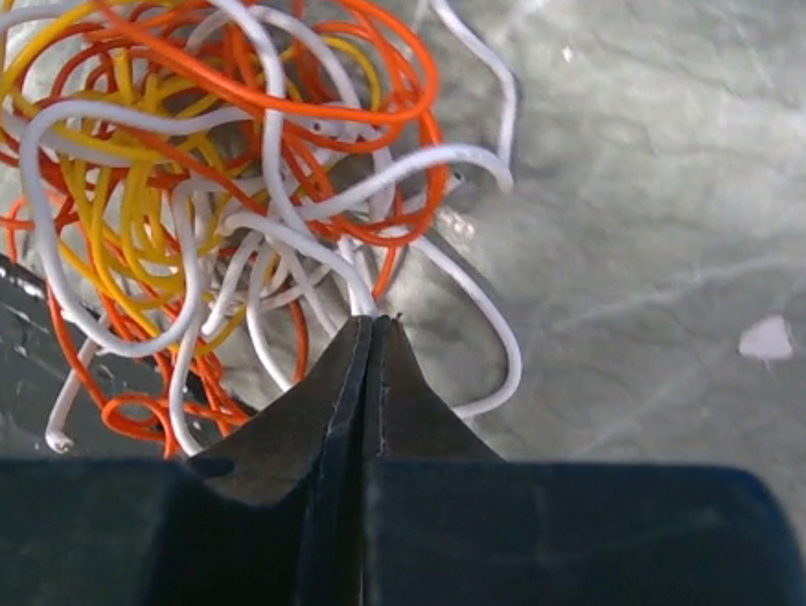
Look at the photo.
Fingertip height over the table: 1.7 cm.
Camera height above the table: 15.2 cm.
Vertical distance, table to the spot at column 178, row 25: 2.2 cm.
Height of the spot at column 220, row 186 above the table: 2.2 cm.
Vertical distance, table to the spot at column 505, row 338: 0.0 cm.
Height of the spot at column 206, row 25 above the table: 2.4 cm.
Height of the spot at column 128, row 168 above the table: 3.4 cm.
